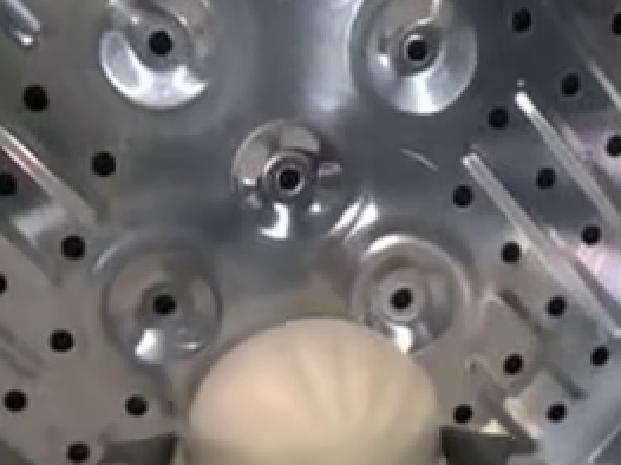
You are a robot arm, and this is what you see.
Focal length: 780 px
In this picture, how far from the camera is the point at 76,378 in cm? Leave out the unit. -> 21.9
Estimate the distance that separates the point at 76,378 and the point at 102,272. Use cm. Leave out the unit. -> 3.2
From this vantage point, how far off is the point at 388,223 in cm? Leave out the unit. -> 22.8
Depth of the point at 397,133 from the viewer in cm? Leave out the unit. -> 22.5
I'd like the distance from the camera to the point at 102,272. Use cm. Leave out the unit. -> 21.6
